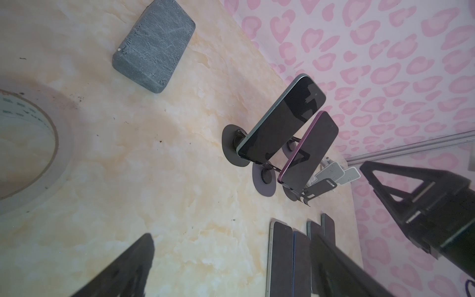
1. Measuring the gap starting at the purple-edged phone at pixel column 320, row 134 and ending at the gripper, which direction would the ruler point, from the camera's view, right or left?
left
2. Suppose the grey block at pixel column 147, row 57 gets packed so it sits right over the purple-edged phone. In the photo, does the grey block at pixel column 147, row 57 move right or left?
right
